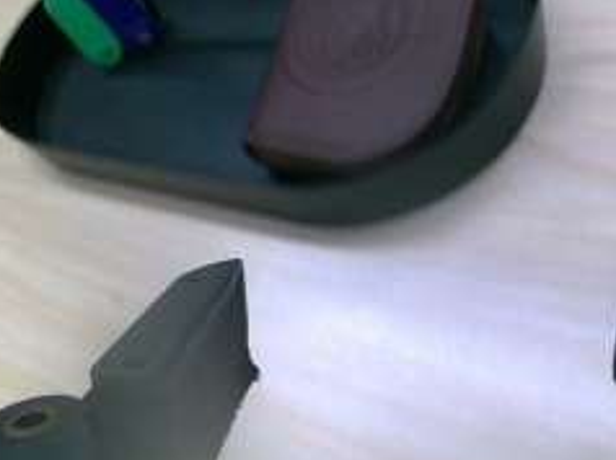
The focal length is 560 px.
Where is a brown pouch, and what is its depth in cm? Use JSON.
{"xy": [374, 65], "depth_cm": 21.1}
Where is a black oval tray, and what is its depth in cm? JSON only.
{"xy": [143, 120], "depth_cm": 29.1}
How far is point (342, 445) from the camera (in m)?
0.183
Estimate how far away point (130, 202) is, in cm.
26.7
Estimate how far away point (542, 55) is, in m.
0.211
